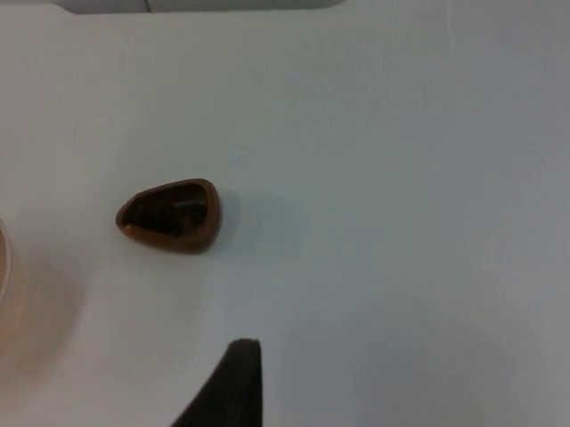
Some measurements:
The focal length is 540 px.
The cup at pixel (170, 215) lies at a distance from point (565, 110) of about 40 cm.
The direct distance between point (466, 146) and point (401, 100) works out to 9 cm.
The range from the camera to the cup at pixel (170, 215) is 49 cm.
